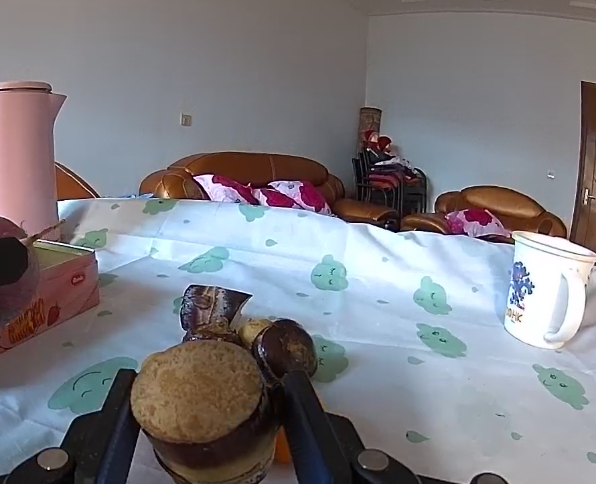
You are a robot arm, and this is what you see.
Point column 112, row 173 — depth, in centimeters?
roughly 263.2 cm
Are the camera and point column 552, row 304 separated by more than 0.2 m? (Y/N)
Y
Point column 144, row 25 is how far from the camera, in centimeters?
roughly 258.2 cm
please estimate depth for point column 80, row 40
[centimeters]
roughly 224.2 cm
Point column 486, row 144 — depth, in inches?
roughly 155.1 in
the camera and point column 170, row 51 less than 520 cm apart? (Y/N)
Y
